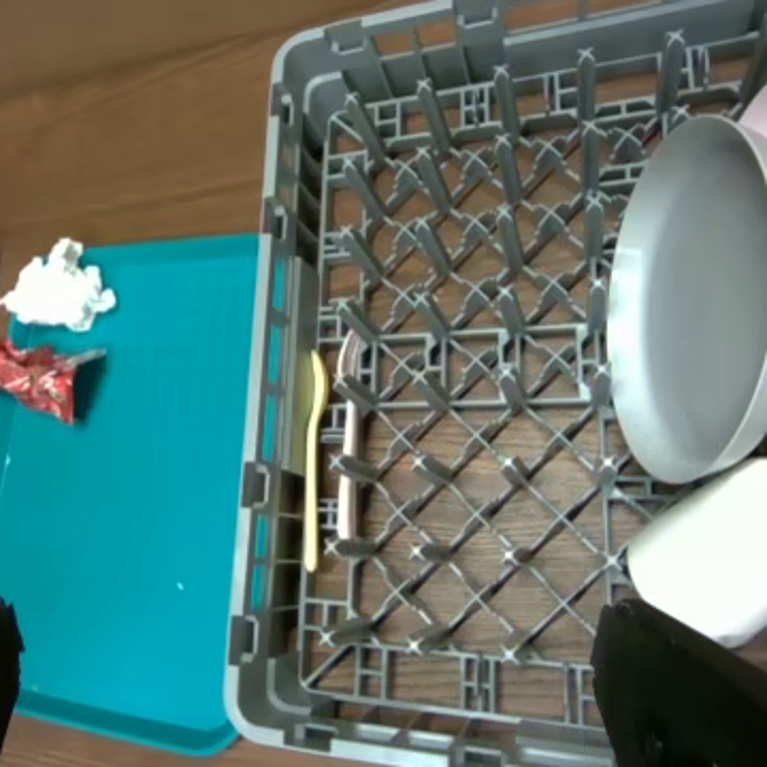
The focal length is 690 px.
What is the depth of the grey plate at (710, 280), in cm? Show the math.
Real span: about 16.9 cm
Edges: (696, 477), (724, 120)
Span in pixels = sqrt((724 - 696)^2 + (477 - 120)^2) = 358 px
Depth = focal length * real span / span in pixels = 690 * 16.9 / 358 = 32.6 cm
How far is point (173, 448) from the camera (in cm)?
58.5
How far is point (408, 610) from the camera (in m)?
0.474
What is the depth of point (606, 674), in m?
0.091
